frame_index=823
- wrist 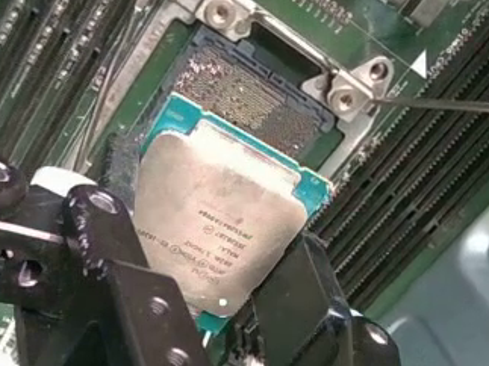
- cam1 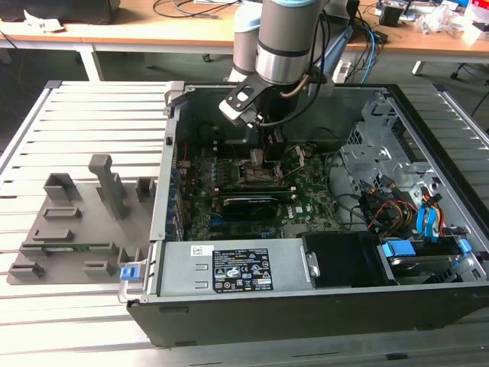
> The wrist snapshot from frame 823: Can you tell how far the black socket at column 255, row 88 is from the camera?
around 19.0 centimetres
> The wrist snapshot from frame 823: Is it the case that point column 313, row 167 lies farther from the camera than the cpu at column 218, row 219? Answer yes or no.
yes
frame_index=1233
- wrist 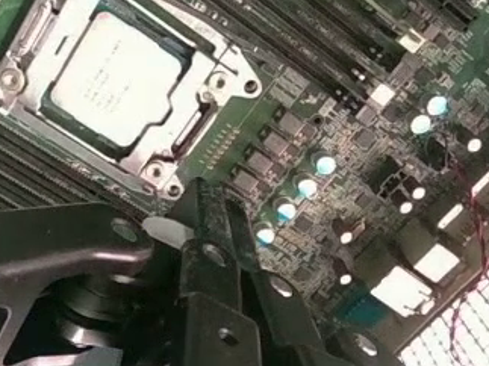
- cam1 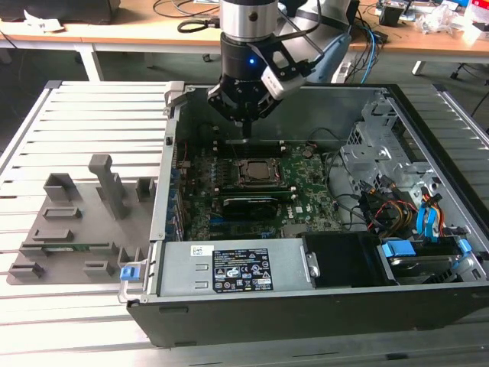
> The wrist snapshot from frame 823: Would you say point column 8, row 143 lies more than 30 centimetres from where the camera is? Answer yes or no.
no
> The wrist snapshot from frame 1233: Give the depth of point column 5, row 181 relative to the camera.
around 26.0 centimetres
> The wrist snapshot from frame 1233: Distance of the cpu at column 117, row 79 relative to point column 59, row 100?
around 2.6 centimetres
